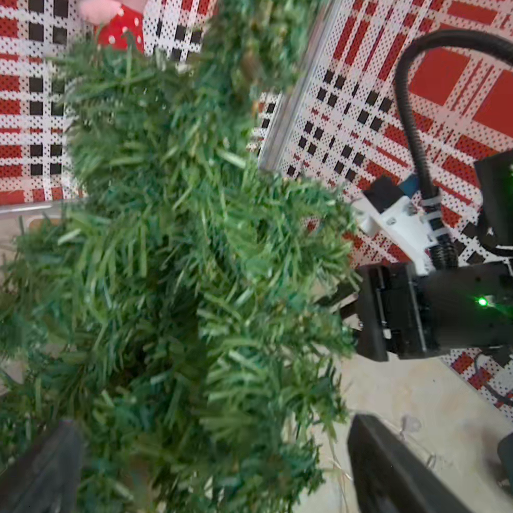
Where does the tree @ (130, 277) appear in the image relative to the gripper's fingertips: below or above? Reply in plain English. The tree @ (130, 277) appears above the gripper's fingertips in the image.
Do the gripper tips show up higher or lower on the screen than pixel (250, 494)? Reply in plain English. The gripper tips are higher in the frame.
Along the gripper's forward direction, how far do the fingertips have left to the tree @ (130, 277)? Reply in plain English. The approach depth from the fingertips to the tree @ (130, 277) is about 61 mm.
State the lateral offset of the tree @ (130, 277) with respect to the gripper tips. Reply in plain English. The left/right displacement of the tree @ (130, 277) relative to the tool tip is 35 mm to the left.
